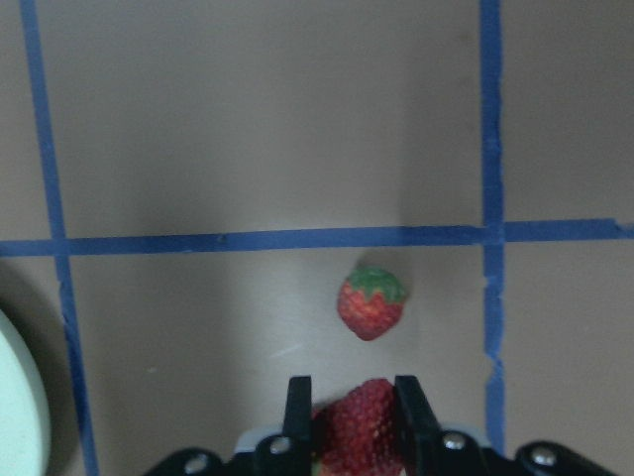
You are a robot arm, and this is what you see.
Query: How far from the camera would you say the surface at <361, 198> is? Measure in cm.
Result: 22.8
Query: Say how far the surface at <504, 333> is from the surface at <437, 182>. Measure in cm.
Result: 8.2
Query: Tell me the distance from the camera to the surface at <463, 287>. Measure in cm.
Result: 22.7
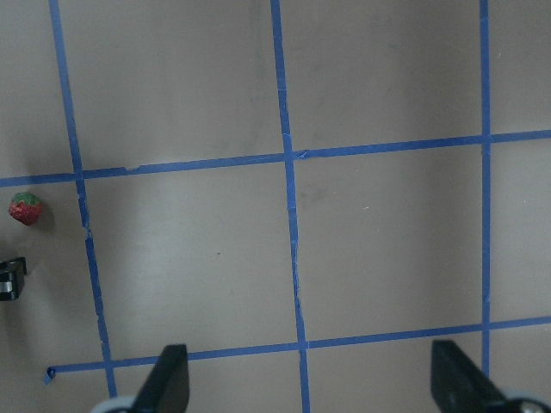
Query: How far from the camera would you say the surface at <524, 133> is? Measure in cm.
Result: 47.3
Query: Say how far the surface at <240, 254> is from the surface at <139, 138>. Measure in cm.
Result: 17.9
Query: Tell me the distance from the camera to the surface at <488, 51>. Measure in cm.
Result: 45.5
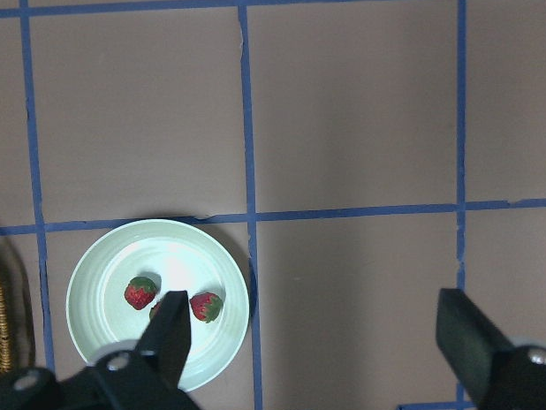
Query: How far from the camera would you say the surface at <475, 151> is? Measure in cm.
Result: 46.2
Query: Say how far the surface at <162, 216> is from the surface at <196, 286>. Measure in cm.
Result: 8.9
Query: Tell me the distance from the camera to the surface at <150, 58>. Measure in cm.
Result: 45.6
